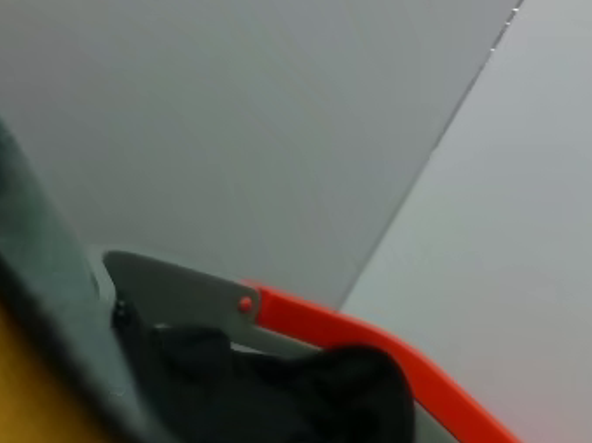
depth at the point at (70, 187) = 73.7 cm.
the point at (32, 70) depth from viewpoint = 69.4 cm.
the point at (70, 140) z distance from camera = 72.3 cm.
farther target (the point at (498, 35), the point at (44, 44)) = The point at (498, 35).
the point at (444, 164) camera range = 82.2 cm.
